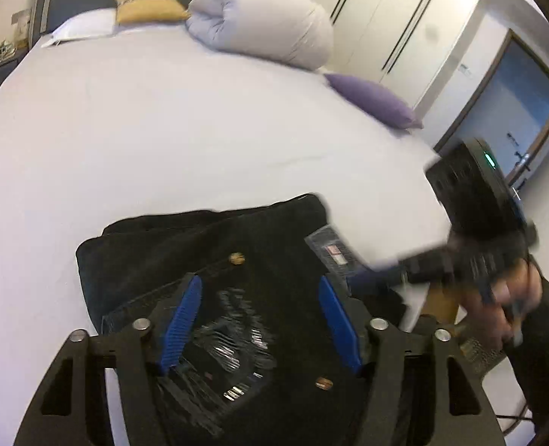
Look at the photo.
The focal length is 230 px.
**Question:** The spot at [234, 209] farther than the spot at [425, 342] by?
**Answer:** ~249 millimetres

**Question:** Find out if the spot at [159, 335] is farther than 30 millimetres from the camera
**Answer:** yes

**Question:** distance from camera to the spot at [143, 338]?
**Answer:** ~66 millimetres

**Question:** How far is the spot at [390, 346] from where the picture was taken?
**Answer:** ~64 millimetres

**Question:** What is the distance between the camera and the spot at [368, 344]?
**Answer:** ~71 millimetres

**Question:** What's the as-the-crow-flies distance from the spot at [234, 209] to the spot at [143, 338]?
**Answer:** ~256 millimetres

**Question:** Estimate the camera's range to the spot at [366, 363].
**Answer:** ~63 millimetres

